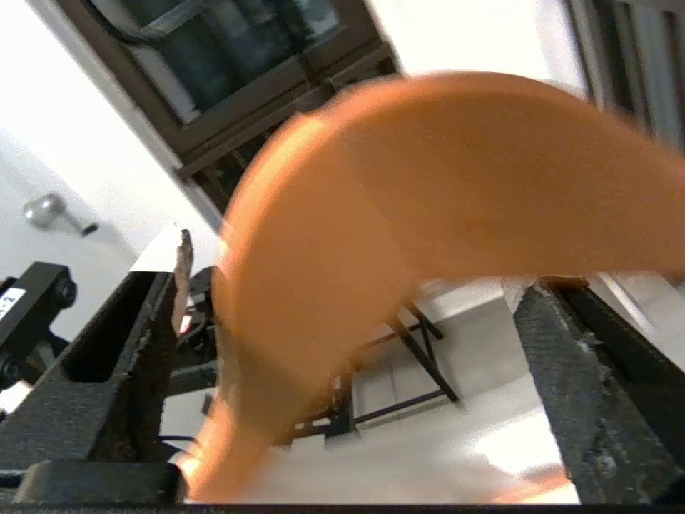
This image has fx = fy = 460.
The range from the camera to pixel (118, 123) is 153 centimetres.
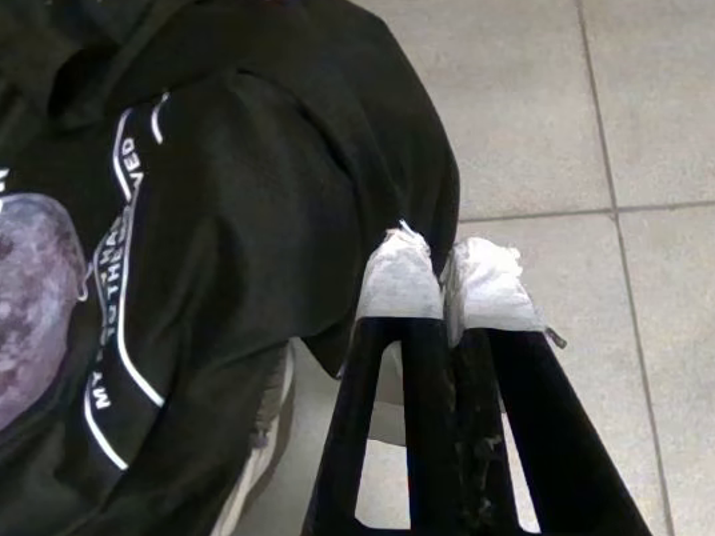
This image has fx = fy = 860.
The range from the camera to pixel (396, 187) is 29 centimetres.
